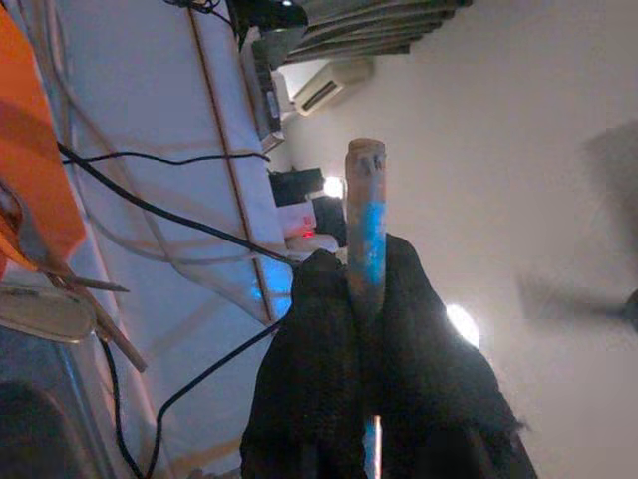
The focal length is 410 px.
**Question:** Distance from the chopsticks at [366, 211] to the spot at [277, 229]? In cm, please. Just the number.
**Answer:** 39.4

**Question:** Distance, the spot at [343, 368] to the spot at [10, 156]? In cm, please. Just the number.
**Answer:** 28.6

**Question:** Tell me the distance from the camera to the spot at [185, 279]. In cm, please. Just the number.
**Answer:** 45.5

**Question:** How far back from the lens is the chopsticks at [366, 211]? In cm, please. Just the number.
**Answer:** 7.3

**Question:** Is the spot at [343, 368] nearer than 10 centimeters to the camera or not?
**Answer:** yes

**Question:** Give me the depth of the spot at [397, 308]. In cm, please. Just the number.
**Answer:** 7.1

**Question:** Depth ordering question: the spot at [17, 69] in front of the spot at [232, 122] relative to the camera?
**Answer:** yes

